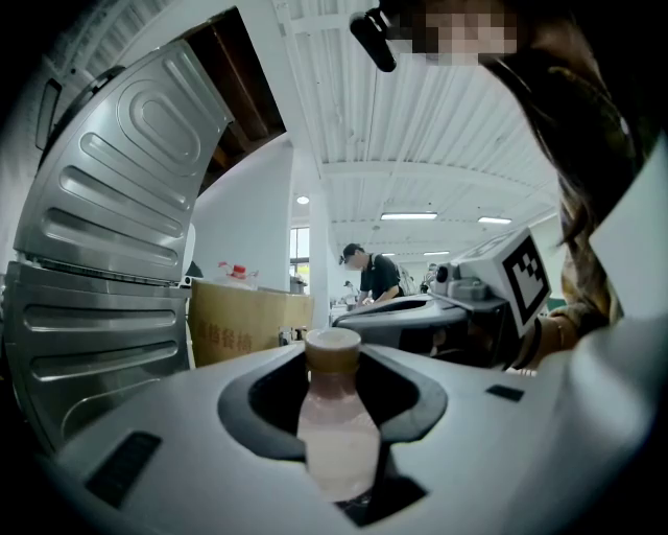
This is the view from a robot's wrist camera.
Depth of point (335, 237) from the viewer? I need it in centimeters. Approx. 427.7 cm.
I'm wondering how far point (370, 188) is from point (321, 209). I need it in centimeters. Approx. 102.7 cm.
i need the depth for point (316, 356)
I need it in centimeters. Approx. 9.0 cm.
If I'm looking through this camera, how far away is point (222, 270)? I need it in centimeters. Approx. 68.3 cm.
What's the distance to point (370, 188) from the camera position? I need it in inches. Approx. 100.0 in.
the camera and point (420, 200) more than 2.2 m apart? Yes.
